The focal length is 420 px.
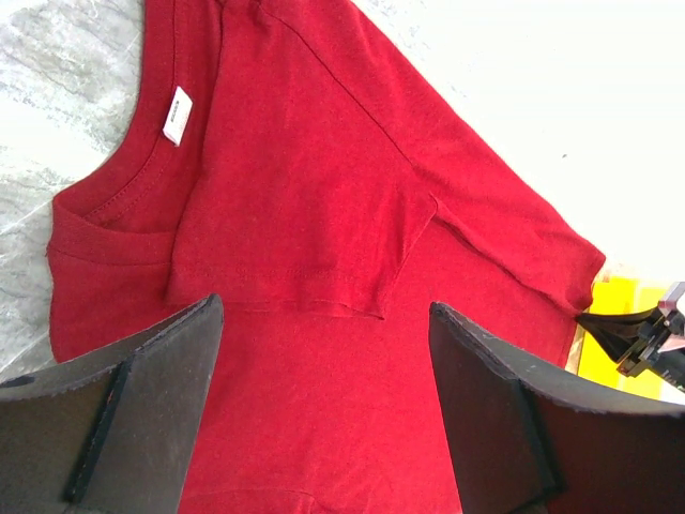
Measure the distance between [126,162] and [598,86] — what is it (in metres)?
0.602

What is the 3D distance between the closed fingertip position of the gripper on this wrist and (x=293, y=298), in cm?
15.0

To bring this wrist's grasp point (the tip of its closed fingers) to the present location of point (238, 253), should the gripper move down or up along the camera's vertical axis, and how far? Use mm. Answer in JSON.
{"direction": "up", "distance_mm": 22}

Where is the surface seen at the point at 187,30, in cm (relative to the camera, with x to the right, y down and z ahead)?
(-8.4, -12.6, 22.9)

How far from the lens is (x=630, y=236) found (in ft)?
2.355

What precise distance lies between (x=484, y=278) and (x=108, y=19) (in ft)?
1.272

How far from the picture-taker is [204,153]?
24.0 centimetres

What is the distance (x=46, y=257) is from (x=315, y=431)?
224mm

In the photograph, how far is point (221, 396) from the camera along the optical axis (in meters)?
0.278

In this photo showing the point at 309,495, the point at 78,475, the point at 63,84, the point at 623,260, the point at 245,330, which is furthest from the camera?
the point at 623,260

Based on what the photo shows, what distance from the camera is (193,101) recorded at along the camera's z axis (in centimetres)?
23.5

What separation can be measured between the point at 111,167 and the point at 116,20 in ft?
0.247

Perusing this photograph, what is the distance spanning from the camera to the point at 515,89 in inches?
17.39

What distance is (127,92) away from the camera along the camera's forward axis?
222 mm

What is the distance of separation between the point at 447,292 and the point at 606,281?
41.4 cm

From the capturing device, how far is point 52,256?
8.06 inches

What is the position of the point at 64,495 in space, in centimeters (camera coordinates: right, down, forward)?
(-4.7, 4.0, 7.0)

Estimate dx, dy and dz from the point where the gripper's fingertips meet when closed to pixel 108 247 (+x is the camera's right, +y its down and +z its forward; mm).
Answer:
(-116, -24, 69)

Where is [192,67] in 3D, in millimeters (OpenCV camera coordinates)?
(-83, -107, 232)

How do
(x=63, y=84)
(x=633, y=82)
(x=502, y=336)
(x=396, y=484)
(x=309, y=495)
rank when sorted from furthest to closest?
(x=633, y=82) → (x=502, y=336) → (x=396, y=484) → (x=309, y=495) → (x=63, y=84)

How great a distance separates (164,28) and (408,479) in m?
0.427

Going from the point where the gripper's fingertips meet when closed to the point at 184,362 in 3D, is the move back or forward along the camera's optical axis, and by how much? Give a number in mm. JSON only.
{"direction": "back", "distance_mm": 35}

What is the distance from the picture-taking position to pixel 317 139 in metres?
0.291

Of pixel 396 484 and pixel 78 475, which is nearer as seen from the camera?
pixel 78 475

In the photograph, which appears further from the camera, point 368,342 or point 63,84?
point 368,342

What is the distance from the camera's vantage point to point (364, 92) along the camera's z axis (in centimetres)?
30.8

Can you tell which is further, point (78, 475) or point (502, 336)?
point (502, 336)
